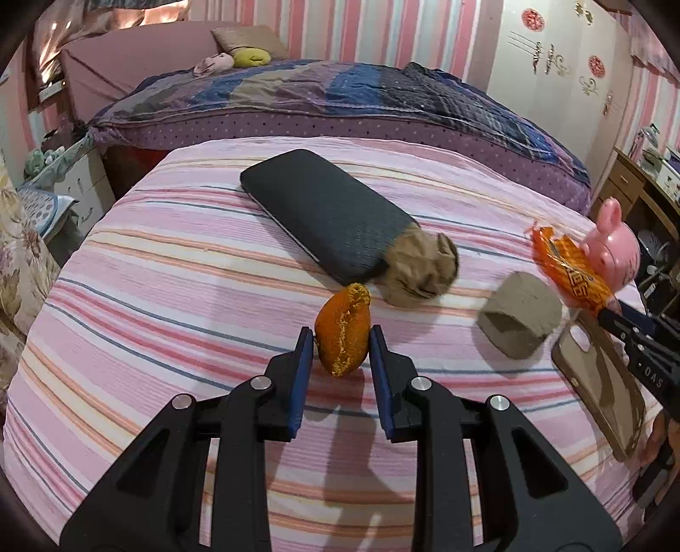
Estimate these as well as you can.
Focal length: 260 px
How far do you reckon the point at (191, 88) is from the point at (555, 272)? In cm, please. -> 116.9 cm.
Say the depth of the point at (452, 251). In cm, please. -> 15.9 cm.
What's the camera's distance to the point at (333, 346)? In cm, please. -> 10.3 cm.
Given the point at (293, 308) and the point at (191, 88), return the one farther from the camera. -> The point at (191, 88).
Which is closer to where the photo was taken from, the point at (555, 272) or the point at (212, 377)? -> The point at (212, 377).
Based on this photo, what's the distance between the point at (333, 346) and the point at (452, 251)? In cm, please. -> 10.3 cm.
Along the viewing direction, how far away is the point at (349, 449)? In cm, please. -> 10.3 cm.
